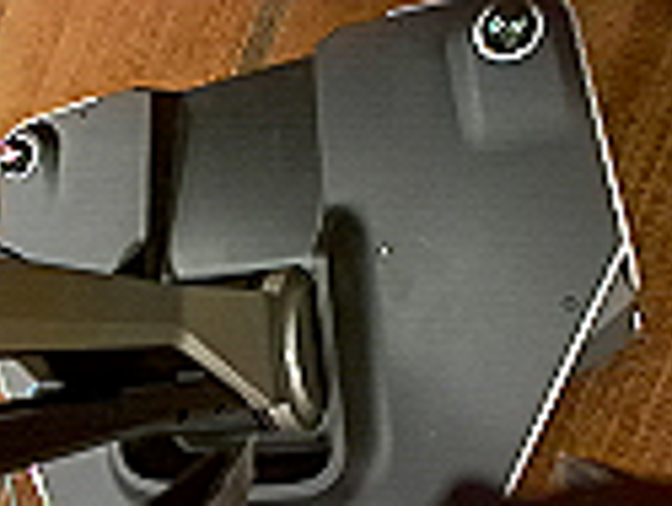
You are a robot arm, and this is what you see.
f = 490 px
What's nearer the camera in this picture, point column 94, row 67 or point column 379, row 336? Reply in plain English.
Pretty sure it's point column 379, row 336.
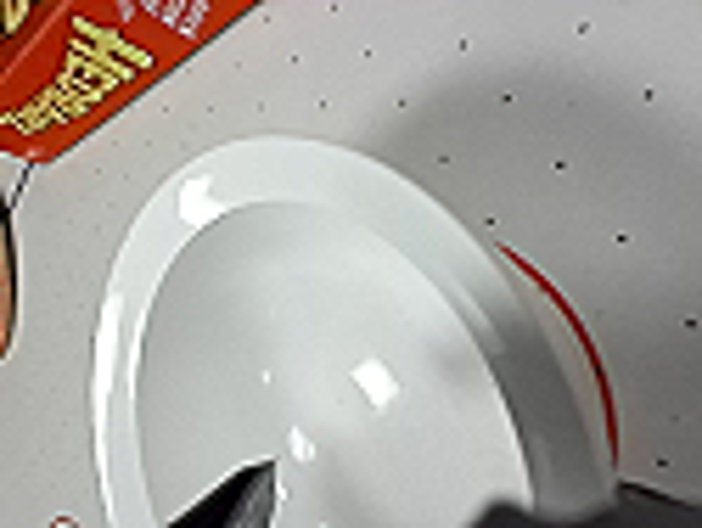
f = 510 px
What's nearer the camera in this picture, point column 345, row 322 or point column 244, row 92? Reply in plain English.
Pretty sure it's point column 345, row 322.
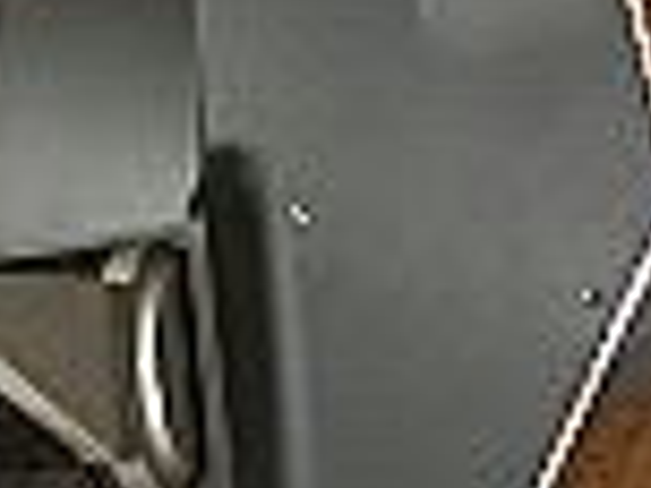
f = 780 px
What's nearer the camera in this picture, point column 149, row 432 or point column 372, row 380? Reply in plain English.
Pretty sure it's point column 149, row 432.
